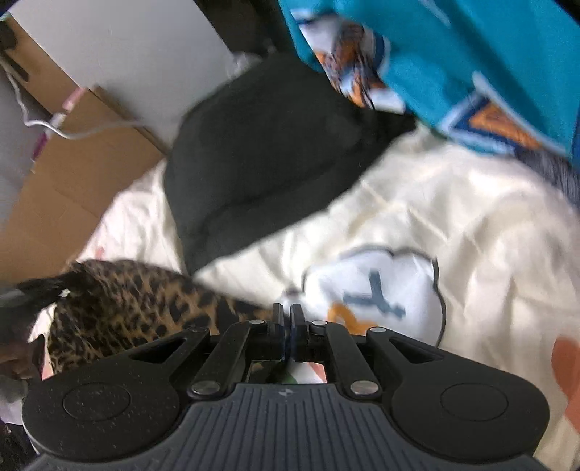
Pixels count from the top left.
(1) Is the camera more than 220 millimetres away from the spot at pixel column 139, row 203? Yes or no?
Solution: Yes
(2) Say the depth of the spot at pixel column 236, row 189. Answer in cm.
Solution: ~24.4 centimetres
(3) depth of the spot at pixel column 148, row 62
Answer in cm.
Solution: ~32.4 centimetres
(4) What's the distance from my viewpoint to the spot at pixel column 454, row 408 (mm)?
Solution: ~43 millimetres
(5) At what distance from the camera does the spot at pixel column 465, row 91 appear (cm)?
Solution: ~17.2 centimetres
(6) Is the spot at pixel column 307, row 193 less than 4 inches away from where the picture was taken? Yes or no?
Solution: No
